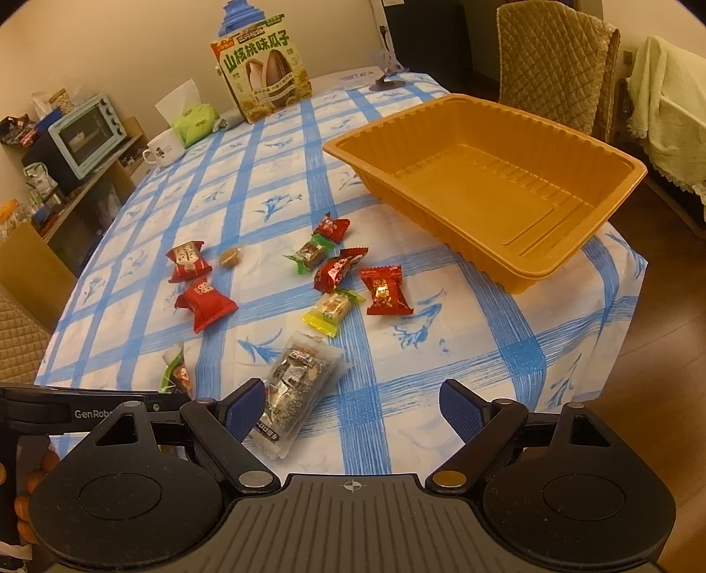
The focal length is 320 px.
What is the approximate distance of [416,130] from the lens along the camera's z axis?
0.354 meters

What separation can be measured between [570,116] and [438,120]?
1.839 ft

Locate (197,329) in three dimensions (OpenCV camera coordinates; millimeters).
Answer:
(-139, 22, 276)

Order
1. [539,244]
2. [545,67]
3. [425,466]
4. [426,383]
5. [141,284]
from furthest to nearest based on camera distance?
[545,67]
[141,284]
[539,244]
[426,383]
[425,466]

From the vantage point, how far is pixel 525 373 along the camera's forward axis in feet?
0.630

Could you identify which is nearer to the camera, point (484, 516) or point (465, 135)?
point (484, 516)

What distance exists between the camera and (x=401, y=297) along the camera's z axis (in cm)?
24.2

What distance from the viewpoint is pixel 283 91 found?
678 mm

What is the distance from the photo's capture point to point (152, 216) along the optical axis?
0.520 m

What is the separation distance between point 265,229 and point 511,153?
0.992 ft

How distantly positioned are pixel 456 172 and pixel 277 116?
53.1 centimetres

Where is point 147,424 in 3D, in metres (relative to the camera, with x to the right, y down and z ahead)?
(-0.053, 0.031, 0.070)

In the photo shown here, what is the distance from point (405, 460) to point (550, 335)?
5.17 inches

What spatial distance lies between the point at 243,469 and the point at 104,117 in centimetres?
174.1

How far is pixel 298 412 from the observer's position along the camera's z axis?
0.199 meters

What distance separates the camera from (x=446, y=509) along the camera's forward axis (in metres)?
0.048

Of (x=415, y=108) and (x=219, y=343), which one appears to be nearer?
(x=219, y=343)

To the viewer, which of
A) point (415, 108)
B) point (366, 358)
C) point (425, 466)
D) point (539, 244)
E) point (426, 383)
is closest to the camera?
point (425, 466)

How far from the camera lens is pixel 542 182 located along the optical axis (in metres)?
0.301

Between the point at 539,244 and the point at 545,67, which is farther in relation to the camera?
the point at 545,67

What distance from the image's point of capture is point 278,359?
225 millimetres

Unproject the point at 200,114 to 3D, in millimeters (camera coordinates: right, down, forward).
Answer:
(-423, -532, 740)

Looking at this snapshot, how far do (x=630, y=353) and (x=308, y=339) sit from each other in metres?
1.141
